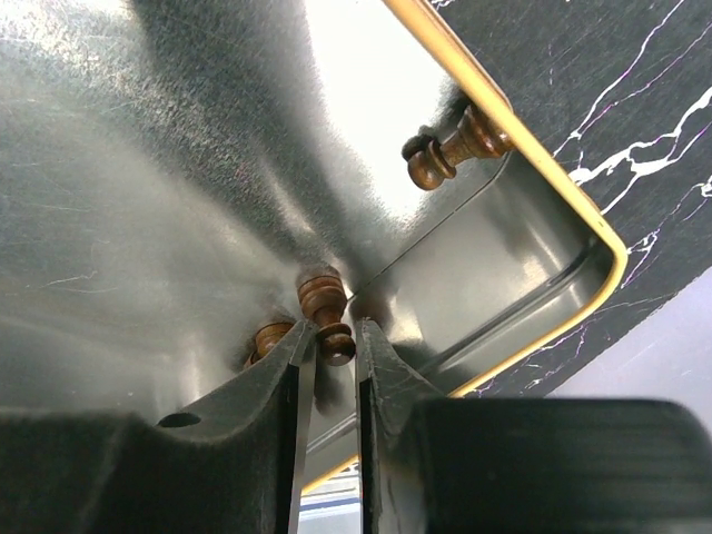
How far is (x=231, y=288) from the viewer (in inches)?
5.99

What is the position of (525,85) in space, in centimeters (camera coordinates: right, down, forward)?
(4.6, -4.9, 13.1)

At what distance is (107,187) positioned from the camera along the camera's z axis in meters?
0.113

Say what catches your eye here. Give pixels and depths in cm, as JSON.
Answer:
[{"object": "gold-rimmed tin", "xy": [108, 167], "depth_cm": 11.0}]

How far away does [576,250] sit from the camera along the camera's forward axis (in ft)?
0.383

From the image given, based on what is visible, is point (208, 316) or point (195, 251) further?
point (208, 316)

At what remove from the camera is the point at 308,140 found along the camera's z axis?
0.391 feet

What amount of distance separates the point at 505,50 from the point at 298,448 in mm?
111

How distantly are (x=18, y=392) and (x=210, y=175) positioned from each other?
109mm

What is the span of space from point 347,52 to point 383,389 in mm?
72

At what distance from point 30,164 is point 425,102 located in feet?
0.299

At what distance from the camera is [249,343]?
17.7 cm

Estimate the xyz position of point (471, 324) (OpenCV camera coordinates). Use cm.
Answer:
(3.2, 1.6, 13.5)

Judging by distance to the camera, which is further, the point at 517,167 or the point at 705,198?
the point at 705,198

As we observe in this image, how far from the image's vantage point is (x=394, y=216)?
0.147 metres

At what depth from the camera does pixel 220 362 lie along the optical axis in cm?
18.1

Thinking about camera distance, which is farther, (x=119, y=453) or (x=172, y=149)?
(x=172, y=149)

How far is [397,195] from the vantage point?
14.1cm
